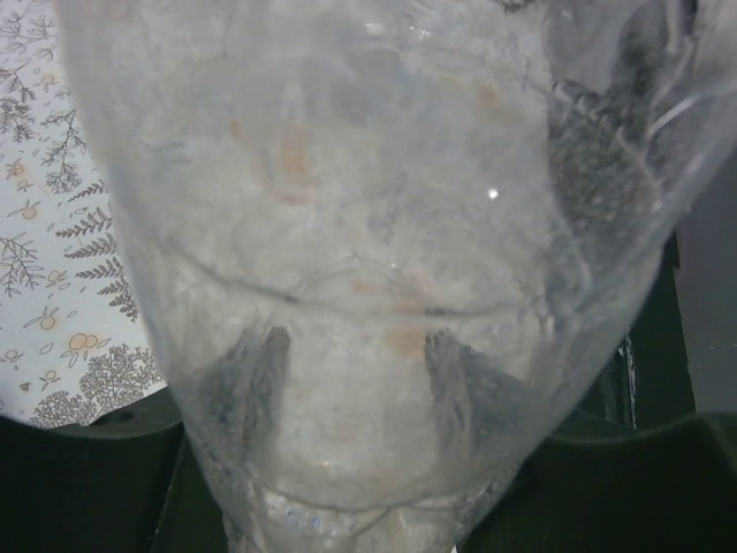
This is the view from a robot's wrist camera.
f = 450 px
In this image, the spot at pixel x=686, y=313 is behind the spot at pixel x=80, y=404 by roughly 11.9 centimetres.
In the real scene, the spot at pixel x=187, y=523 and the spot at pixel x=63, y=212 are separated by 32.8 centimetres, point to point.
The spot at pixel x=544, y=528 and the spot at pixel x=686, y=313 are 42.2 centimetres apart.
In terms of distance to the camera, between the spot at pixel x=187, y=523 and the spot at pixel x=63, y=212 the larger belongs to the spot at pixel x=63, y=212.
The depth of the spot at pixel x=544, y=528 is 6.2 centimetres.
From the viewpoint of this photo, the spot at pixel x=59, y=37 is 39.6 centimetres away.
